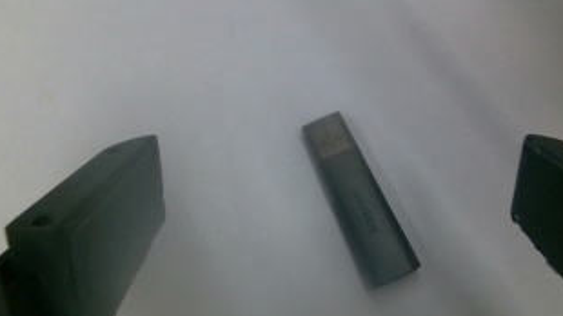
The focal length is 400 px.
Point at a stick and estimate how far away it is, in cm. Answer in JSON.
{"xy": [360, 198], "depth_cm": 13.7}
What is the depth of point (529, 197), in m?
0.089
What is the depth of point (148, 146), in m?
0.087
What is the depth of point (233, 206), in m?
0.147
